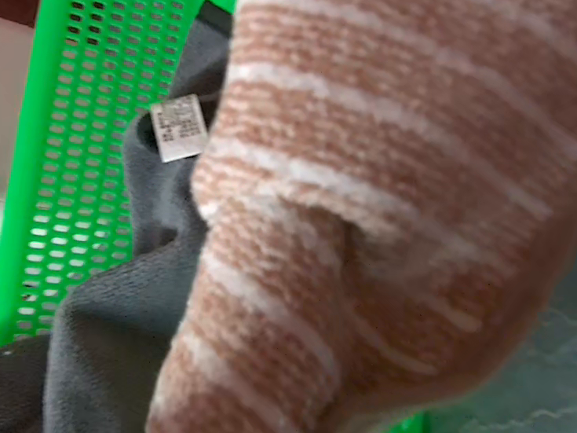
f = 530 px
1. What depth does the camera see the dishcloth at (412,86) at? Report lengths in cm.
I'd estimate 9.8 cm.
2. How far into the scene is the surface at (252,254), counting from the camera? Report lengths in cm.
Roughly 9.3 cm from the viewpoint.
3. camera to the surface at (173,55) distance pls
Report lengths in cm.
34.4 cm or so.
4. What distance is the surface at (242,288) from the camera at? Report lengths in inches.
Somewhere near 3.6 in.
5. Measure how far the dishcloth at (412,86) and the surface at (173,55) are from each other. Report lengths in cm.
Roughly 27.8 cm in a straight line.
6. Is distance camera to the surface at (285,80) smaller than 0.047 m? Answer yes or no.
No.
